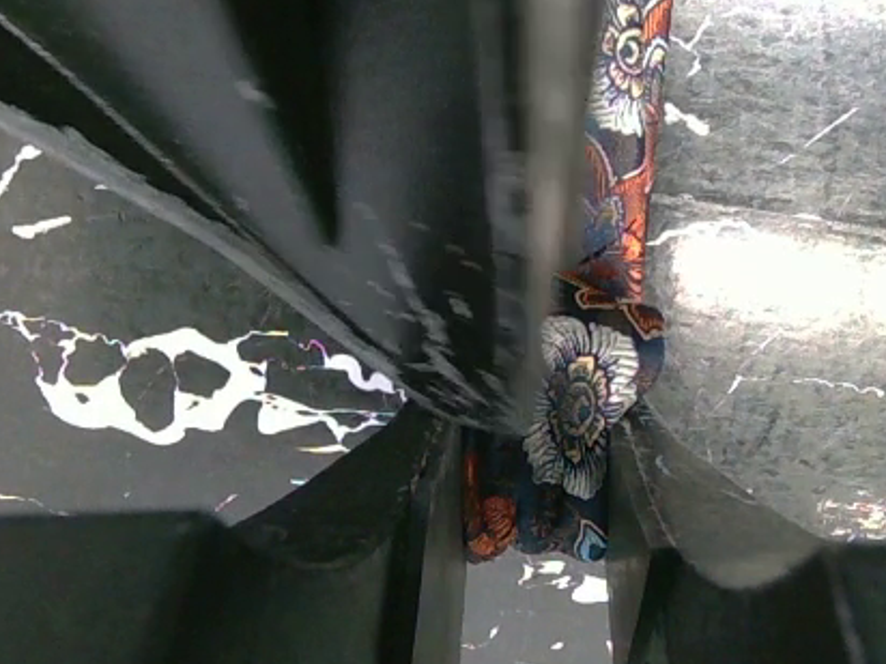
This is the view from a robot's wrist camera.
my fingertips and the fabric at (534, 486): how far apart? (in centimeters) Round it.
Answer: 3 cm
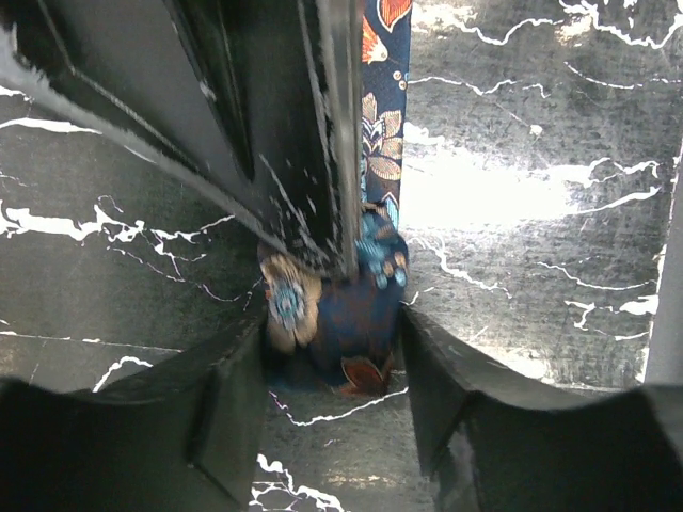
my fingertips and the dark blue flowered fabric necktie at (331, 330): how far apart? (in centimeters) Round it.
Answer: 4 cm
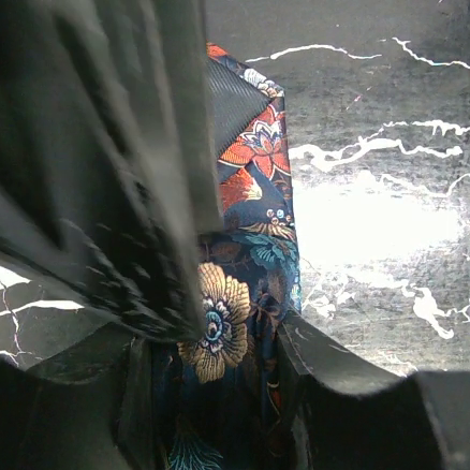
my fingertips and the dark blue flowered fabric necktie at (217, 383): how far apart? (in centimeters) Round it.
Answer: 5 cm
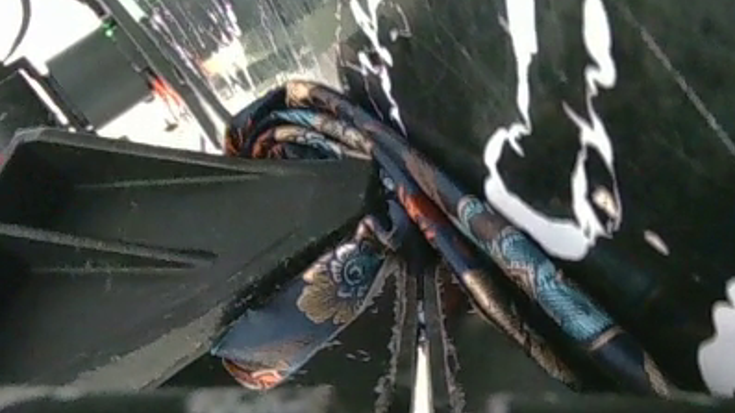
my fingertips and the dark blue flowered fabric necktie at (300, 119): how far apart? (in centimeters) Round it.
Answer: 4 cm
